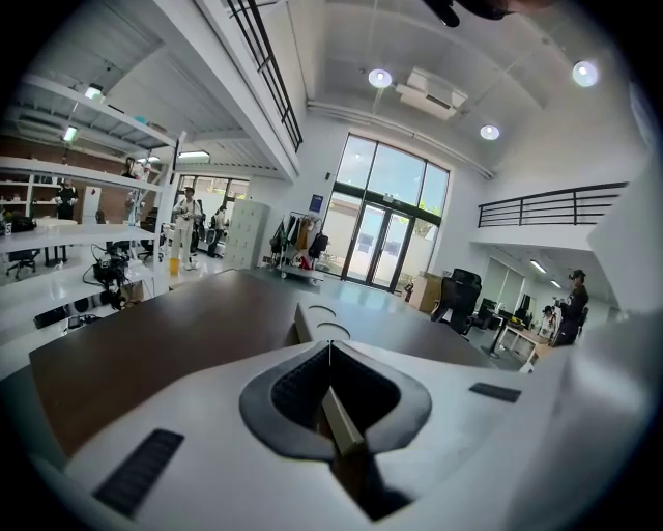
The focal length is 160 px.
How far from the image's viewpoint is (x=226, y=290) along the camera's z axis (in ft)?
1.59

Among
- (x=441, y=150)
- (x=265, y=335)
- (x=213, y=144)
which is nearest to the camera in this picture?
(x=265, y=335)

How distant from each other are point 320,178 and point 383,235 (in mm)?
2460

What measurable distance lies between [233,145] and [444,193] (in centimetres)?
604.1

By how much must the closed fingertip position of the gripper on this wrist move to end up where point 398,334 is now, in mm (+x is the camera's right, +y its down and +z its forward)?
(235, 199, 387)

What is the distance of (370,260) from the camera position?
15.282ft

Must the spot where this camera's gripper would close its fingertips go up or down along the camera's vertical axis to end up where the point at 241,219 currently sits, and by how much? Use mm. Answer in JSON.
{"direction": "up", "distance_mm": 1213}

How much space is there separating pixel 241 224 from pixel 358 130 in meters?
4.33

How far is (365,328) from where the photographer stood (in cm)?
48.6

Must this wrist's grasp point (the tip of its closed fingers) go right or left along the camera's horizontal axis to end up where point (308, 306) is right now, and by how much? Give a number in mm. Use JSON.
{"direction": "left", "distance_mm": 70}

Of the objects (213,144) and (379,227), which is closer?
(213,144)

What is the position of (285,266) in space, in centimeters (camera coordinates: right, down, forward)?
(-107.9, 6.9, 372.3)

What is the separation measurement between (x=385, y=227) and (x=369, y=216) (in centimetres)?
60.7

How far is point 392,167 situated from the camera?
4.16 m

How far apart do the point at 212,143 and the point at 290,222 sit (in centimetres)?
259.5

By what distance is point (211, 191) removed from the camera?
13.660 ft

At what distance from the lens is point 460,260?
4.15 meters

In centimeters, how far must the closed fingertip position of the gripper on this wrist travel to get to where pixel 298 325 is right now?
33.2

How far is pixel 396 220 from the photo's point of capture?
4.42m

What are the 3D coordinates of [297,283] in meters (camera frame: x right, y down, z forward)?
(-0.700, 0.451, 3.374)

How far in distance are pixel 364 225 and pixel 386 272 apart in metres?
1.59

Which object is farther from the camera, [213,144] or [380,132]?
[380,132]

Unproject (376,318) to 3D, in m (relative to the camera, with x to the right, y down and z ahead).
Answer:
(0.186, 0.222, 0.585)

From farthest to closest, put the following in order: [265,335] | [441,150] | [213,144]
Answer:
[441,150]
[213,144]
[265,335]

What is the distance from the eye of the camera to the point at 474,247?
13.323 feet

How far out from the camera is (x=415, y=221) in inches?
170.67

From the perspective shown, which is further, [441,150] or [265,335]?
[441,150]
